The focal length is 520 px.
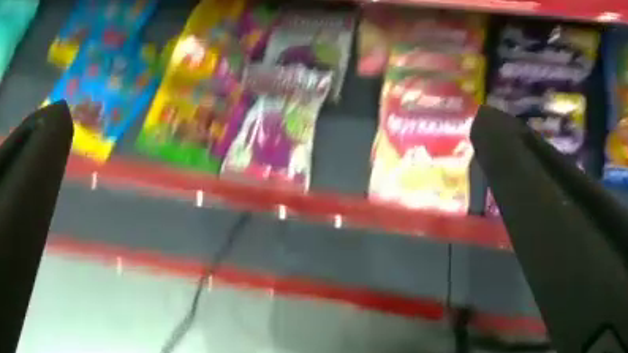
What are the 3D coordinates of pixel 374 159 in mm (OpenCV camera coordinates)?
(68, -21, 631)

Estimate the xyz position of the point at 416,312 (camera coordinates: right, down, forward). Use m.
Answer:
(0.183, 0.249, 1.016)

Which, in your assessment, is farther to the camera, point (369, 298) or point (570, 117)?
point (369, 298)

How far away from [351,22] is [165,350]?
70.1 cm

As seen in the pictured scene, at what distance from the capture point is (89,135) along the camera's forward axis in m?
0.588

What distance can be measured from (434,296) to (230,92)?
0.568 metres

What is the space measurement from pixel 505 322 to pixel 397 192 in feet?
1.699

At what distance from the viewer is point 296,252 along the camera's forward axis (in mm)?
984

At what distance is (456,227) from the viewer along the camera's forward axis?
63.6 centimetres

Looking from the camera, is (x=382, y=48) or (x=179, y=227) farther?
(x=179, y=227)

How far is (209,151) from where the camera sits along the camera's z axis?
609mm

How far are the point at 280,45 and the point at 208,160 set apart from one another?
182 millimetres

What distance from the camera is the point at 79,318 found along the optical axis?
98.7 cm

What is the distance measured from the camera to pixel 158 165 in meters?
0.601

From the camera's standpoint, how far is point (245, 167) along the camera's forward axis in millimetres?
609

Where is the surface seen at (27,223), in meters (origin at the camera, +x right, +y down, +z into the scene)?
(-0.055, 0.009, 0.095)

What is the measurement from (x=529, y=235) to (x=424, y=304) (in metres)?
0.916

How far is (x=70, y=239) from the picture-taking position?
948 millimetres

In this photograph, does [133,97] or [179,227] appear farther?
[179,227]

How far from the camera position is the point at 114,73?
0.622 m

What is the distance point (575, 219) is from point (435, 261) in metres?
0.930
